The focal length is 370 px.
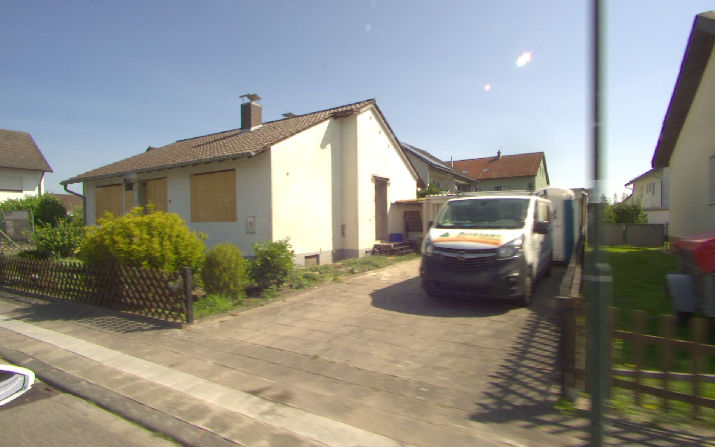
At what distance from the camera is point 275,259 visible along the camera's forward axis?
7389 mm

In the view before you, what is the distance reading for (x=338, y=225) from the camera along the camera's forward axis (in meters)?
13.9

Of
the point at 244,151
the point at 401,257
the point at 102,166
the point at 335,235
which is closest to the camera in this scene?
the point at 244,151

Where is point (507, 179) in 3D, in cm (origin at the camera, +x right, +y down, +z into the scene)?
(1932, -634, 4725)

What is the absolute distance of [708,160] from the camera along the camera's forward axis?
10.7 m

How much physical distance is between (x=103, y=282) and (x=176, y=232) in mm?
1555

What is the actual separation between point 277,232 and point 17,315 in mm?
6073

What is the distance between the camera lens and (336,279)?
28.8ft

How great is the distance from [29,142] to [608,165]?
49.1 metres

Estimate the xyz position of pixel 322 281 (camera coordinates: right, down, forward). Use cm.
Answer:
(-84, 115, 868)

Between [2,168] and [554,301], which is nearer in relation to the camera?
[554,301]

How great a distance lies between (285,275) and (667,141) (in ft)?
50.7

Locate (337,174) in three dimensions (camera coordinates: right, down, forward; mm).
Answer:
(-755, -2027, 13890)

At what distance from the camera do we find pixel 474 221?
26.8ft

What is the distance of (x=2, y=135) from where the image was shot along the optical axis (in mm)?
35287

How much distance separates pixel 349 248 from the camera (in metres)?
14.0

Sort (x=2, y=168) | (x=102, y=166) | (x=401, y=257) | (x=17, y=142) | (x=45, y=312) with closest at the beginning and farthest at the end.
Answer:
(x=45, y=312), (x=401, y=257), (x=102, y=166), (x=2, y=168), (x=17, y=142)

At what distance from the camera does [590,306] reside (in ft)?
19.7

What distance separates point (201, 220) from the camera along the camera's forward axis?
12.7m

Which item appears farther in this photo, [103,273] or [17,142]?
[17,142]

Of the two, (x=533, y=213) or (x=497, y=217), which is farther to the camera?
(x=497, y=217)

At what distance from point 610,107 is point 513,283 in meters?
3.84

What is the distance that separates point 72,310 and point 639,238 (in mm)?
20001
